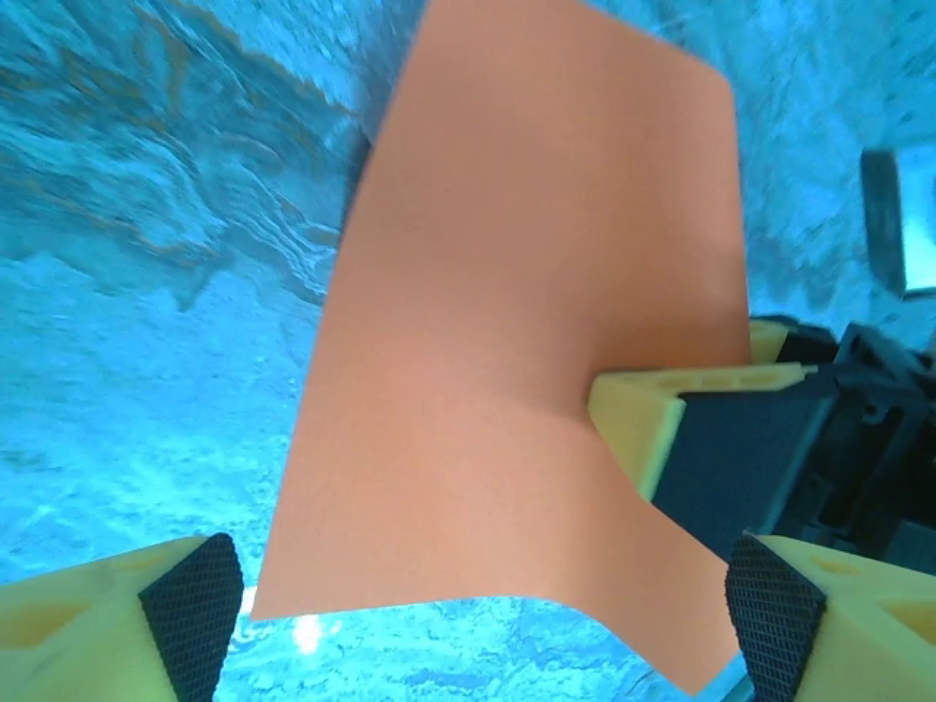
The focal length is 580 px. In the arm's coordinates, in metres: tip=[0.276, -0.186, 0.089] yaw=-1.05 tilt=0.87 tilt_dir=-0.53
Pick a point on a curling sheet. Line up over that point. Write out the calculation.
Curling sheet: pixel (512, 337)
Where the gripper would land: (264, 475)
Gap right in the picture ≈ 0.074 m
Gap up in the picture ≈ 0.034 m
Picture right, in the arm's axes = (cos(yaw), sin(yaw)) = (cos(-1.05), sin(-1.05)) = (0.498, -0.867)
Picture up, in the arm's axes = (-sin(yaw), cos(yaw)) = (0.867, 0.498)
Move = gap right × picture right + gap up × picture up = 0.074 × (0.498, -0.867) + 0.034 × (0.867, 0.498) = (0.066, -0.047) m
New position = tip + move = (0.276, -0.186) + (0.066, -0.047) = (0.342, -0.233) m
Length of the move = √(0.066² + (-0.047)²) = 0.081 m
Lined up already (within 0.02 m)? 0.081 ≥ 0.02, so no
